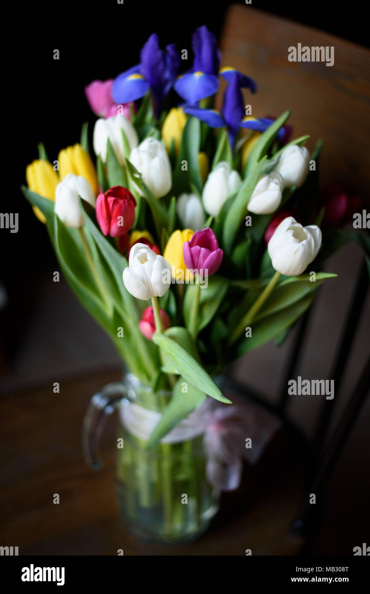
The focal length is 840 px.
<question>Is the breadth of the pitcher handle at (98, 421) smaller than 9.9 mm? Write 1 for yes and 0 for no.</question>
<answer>0</answer>
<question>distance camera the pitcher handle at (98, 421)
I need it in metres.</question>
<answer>0.893 m</answer>
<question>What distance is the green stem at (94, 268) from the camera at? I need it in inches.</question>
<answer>31.5 in</answer>
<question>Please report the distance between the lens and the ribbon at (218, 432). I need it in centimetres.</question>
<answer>93.9 cm</answer>
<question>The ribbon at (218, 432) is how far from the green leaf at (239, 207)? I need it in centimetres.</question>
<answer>31.7 cm</answer>
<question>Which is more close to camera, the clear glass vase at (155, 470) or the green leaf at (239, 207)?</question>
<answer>The green leaf</answer>
